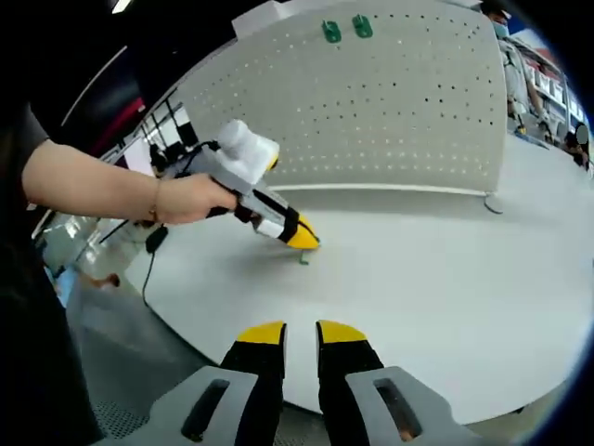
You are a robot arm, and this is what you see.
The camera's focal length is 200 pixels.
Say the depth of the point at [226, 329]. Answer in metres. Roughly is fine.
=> 0.23 metres.
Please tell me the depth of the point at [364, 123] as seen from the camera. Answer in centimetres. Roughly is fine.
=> 30 centimetres.
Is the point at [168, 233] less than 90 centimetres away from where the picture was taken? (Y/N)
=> Y.
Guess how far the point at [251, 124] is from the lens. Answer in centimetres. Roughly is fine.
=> 38 centimetres.
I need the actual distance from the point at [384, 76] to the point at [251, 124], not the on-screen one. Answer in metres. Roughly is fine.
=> 0.29 metres.
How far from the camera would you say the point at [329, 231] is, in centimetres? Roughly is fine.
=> 32 centimetres.
